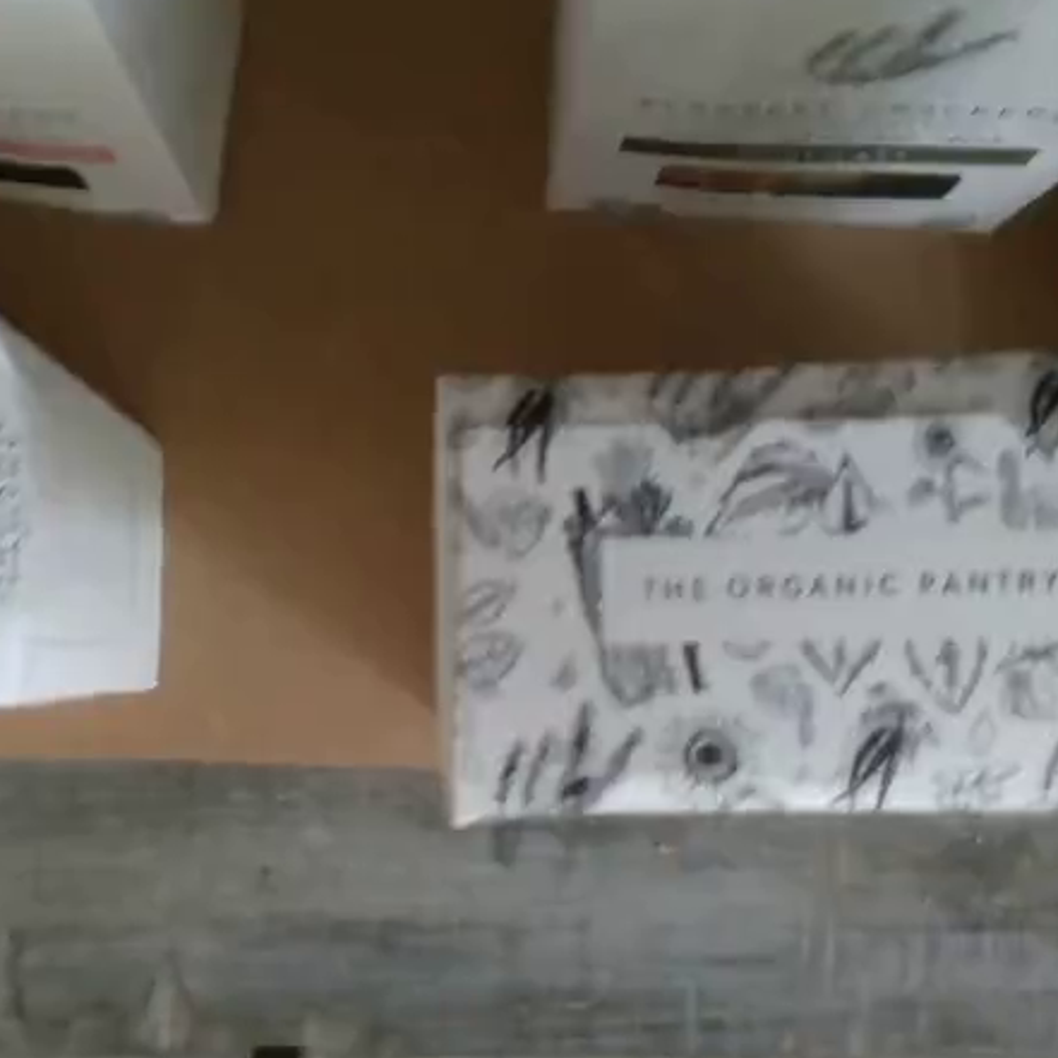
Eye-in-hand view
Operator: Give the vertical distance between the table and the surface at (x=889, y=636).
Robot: Its height is 188 mm.
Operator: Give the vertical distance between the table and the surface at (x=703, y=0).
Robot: It's 130 mm up.
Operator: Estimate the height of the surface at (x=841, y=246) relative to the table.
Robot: Its height is 0 mm.
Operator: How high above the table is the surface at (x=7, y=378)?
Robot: It's 161 mm up.
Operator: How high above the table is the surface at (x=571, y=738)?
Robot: It's 186 mm up.
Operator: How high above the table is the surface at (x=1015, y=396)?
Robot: Its height is 187 mm.
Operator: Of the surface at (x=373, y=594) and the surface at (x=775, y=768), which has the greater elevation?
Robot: The surface at (x=775, y=768) is higher.
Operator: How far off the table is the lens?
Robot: It's 388 mm up.
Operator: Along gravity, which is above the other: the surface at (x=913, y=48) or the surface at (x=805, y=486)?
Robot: The surface at (x=805, y=486) is higher.
